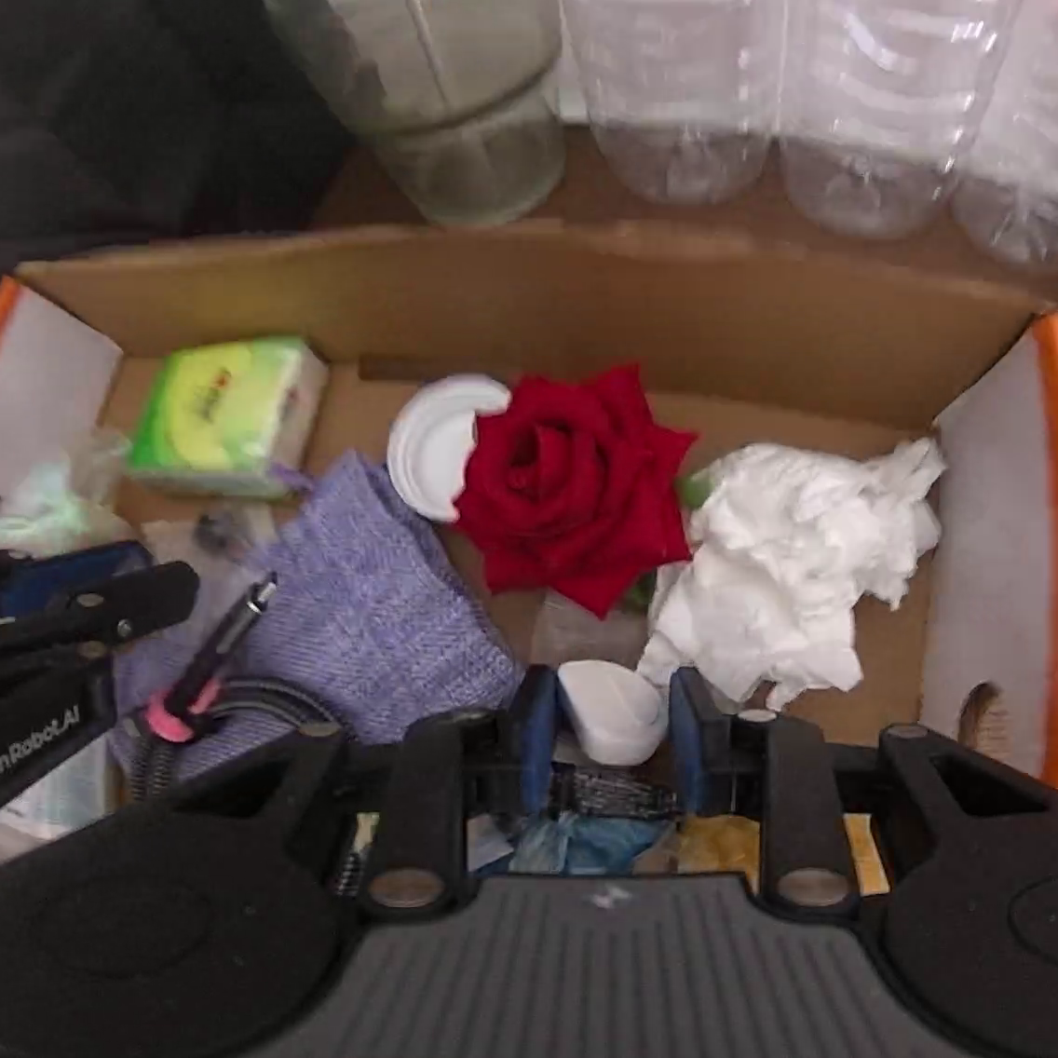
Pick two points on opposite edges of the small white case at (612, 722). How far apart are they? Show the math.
Actual size ≈ 2.2 cm
Edges: (612, 662), (612, 766)
Size in pixels = 766 - 662 = 104 px
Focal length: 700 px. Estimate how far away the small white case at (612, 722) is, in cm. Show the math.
Depth = focal length * actual size / size in pixels = 700 * 2.2 / 104 = 14.8 cm
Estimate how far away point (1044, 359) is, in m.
0.12
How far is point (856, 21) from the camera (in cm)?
13.1
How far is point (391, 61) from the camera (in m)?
0.15
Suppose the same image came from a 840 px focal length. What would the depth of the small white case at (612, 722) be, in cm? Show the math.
Depth = focal length * actual size / size in pixels = 840 * 2.2 / 104 = 17.8 cm
